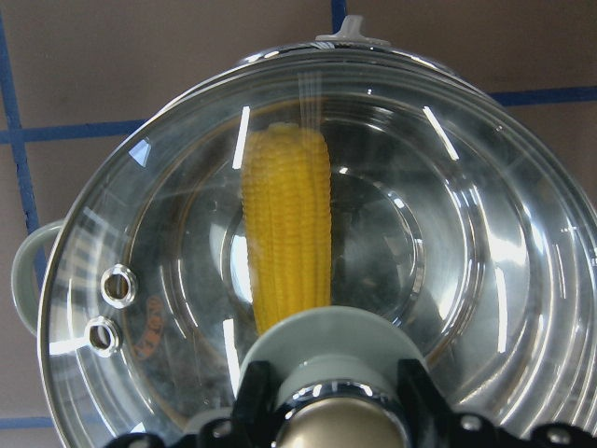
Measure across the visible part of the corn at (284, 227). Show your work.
Physical size ≈ 4.7 cm
Opposite edges: (245, 228), (330, 227)
Size in the image = √((330 - 245)² + (228 - 227)²) = 85 px
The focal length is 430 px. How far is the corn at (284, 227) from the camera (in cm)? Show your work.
Distance = focal length × physical size / size in the image = 430 × 4.7 / 85 = 23.8 cm
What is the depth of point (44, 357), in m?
0.184
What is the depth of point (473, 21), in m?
0.295
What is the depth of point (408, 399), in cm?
12.8
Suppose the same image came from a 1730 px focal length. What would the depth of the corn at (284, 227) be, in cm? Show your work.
Distance = focal length × physical size / size in the image = 1730 × 4.7 / 85 = 95.7 cm
